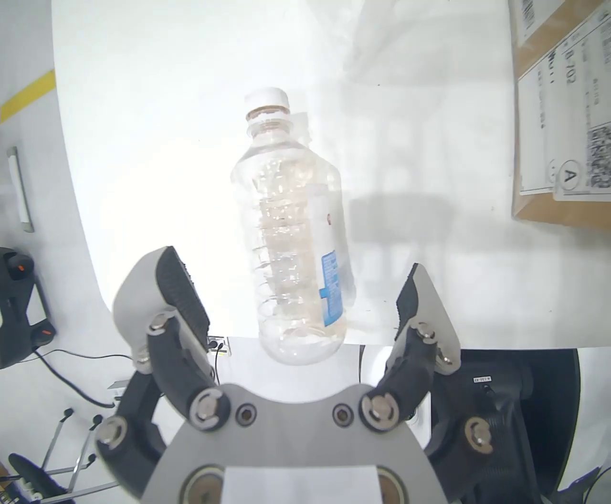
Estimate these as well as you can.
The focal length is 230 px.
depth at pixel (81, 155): 23.6 cm
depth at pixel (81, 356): 126.1 cm
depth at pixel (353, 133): 16.8 cm
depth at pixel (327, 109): 16.9 cm
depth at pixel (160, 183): 21.8 cm
